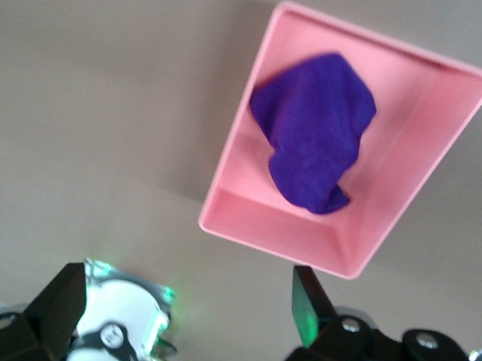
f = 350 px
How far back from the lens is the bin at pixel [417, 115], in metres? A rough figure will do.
0.47 m
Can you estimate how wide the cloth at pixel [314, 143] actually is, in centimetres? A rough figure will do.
14 cm
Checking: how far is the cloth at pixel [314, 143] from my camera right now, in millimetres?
495 mm
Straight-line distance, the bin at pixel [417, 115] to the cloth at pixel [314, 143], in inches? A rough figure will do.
6 in
